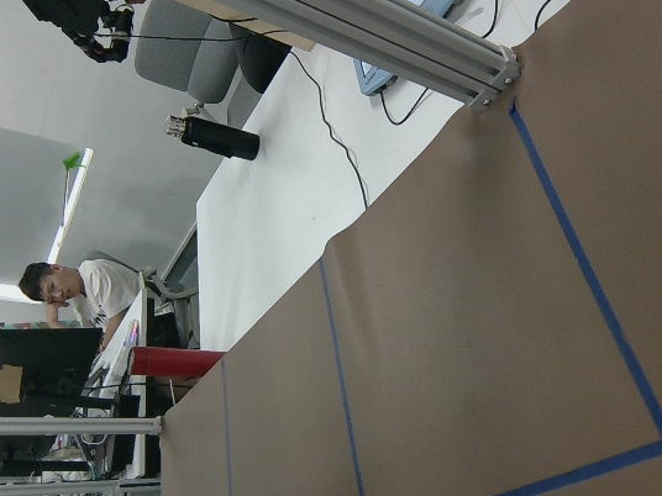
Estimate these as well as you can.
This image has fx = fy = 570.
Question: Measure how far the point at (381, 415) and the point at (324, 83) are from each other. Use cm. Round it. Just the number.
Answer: 75

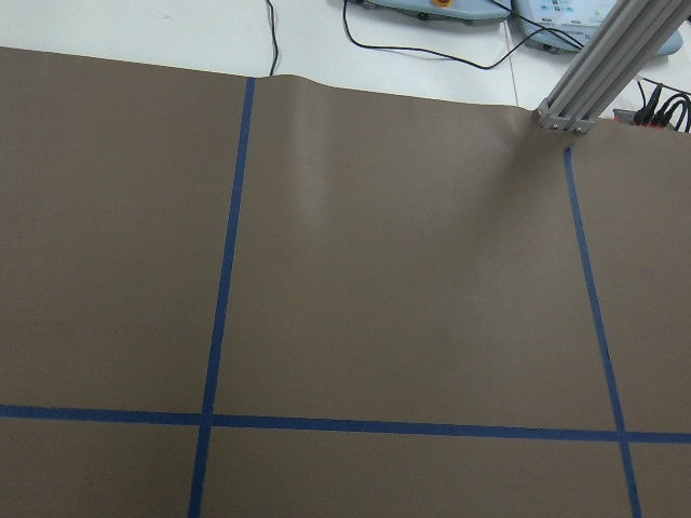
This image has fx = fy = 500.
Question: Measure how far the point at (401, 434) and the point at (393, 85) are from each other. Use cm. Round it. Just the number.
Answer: 53

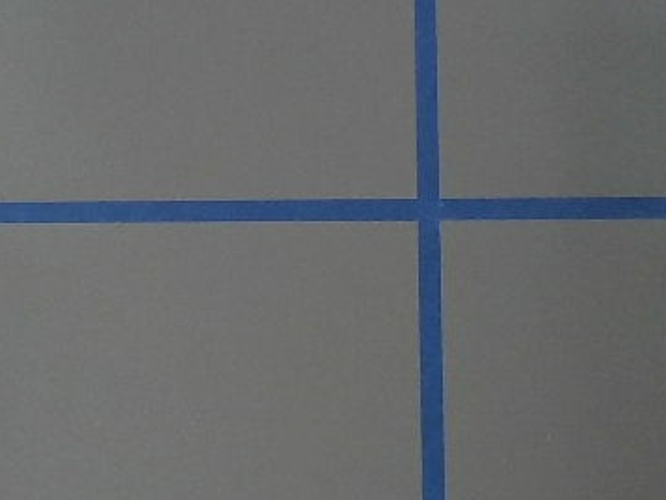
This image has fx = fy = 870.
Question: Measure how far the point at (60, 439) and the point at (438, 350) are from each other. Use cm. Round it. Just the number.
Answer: 17

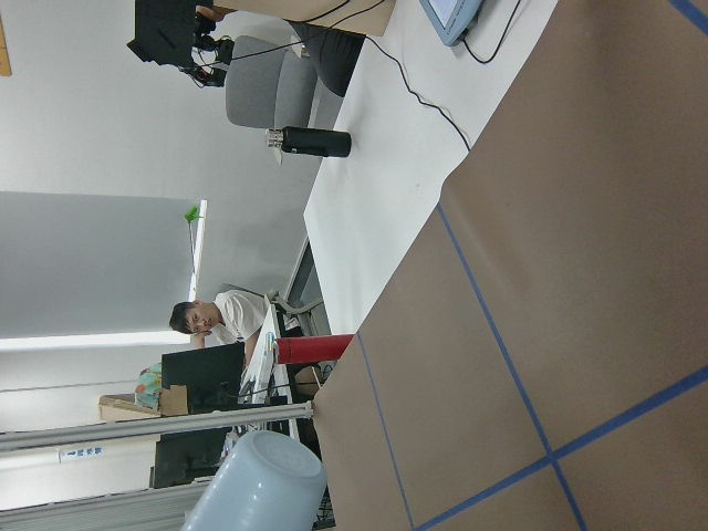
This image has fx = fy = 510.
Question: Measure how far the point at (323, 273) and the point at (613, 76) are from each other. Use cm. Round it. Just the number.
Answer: 117

